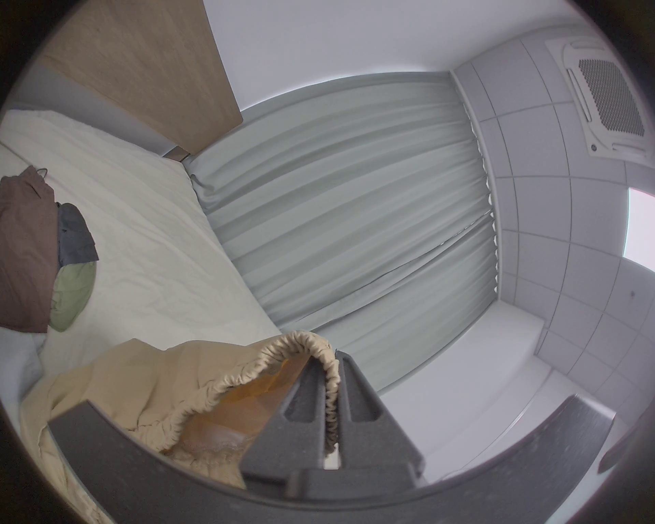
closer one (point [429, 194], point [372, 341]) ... point [429, 194]
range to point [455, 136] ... 3.9 feet
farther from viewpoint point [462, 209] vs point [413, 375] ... point [413, 375]
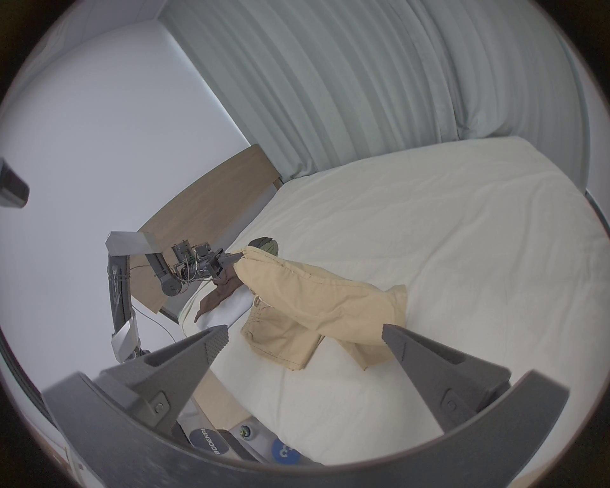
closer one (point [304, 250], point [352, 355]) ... point [352, 355]
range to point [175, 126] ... 2.8 feet
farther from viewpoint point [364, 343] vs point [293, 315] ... point [293, 315]
